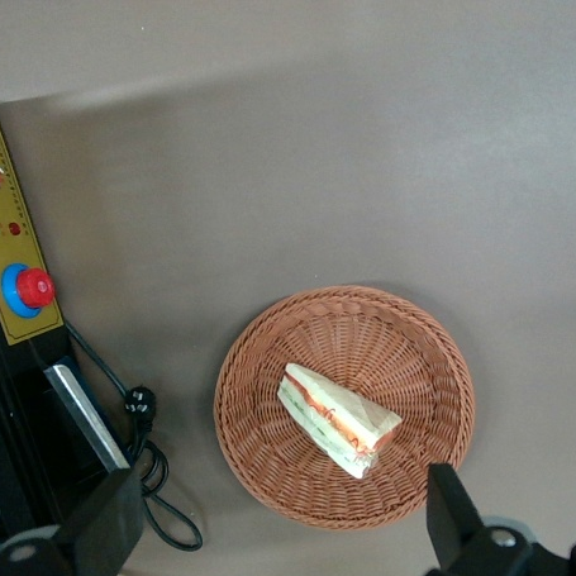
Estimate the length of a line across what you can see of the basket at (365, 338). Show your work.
True size ≈ 29.0 cm
Edges: (257, 497), (429, 314)
Apparent size = √((429 - 257)² + (497 - 314)²) = 251 px
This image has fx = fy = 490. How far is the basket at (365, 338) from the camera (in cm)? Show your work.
Depth = focal length × true size / apparent size = 490 × 29.0 / 251 = 56.6 cm
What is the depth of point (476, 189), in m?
0.559
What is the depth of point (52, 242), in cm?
56.9
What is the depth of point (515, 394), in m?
0.607
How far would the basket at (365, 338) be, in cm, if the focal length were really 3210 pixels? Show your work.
Depth = focal length × true size / apparent size = 3210 × 29.0 / 251 = 370.9 cm
